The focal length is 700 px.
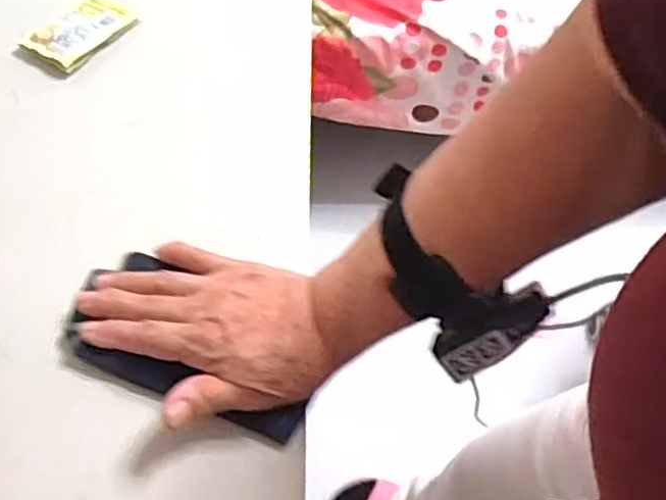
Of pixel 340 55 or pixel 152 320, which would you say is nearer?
pixel 152 320

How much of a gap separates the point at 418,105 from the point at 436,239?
3.003ft

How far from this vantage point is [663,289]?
18.8cm

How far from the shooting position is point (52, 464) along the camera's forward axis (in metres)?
0.394

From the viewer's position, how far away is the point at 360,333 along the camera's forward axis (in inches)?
15.39

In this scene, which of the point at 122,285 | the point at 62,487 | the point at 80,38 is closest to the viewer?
the point at 62,487

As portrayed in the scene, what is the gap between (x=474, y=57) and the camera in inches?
45.34

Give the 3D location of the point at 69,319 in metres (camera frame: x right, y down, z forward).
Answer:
(-0.164, 0.044, 0.436)

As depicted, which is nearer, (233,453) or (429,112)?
(233,453)

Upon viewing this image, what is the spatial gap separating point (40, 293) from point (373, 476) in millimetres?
819

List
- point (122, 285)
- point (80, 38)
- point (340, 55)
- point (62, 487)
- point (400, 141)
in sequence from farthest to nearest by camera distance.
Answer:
point (400, 141)
point (340, 55)
point (80, 38)
point (122, 285)
point (62, 487)

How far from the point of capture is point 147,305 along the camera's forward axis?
42.4cm

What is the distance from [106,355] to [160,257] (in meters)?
0.072

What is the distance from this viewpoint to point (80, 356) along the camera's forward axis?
43.2 cm

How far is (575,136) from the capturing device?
30.5cm

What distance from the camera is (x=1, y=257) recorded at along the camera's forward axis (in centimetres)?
46.5

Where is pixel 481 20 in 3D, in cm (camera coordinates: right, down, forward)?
(23.9, -36.8, 113.8)

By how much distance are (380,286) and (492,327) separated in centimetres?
6.7

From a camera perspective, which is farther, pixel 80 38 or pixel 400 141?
pixel 400 141

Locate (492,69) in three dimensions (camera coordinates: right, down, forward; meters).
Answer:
(0.264, -0.300, 1.178)

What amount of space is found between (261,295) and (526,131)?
185 millimetres

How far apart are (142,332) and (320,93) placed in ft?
2.798

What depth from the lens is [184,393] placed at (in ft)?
1.270
